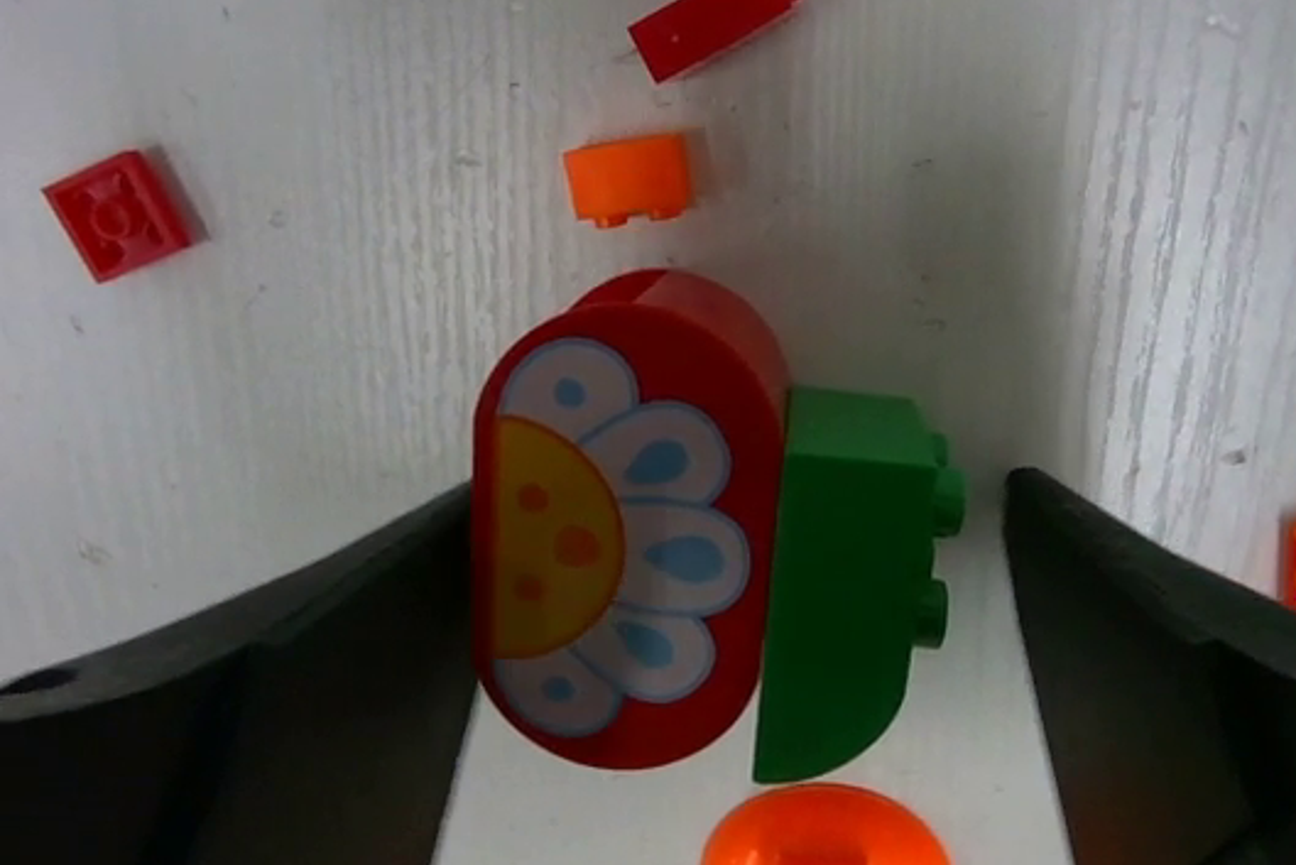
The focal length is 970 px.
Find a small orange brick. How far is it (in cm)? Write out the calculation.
Pixel: (628, 180)
Edges: (569, 189), (691, 173)
Span in pixels = √((691 − 569)² + (189 − 173)²) = 123 px
Real span ≈ 1.7 cm
Distance = focal length × real span ÷ span in pixels = 970 × 1.7 ÷ 123 = 13.4 cm
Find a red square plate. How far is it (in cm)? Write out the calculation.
Pixel: (118, 214)
Edges: (94, 165), (143, 264)
Span in pixels = √((143 − 94)² + (264 − 165)²) = 110 px
Real span ≈ 1.6 cm
Distance = focal length × real span ÷ span in pixels = 970 × 1.6 ÷ 110 = 14.1 cm
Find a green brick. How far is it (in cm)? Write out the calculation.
Pixel: (846, 586)
Edges: (773, 583), (944, 601)
Span in pixels = √((944 − 773)² + (601 − 583)²) = 172 px
Real span ≈ 2.3 cm
Distance = focal length × real span ÷ span in pixels = 970 × 2.3 ÷ 172 = 13.0 cm
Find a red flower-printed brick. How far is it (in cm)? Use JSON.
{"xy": [625, 537], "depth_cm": 12.1}
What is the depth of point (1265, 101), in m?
0.131
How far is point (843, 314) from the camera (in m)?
0.145
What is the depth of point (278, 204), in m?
0.146
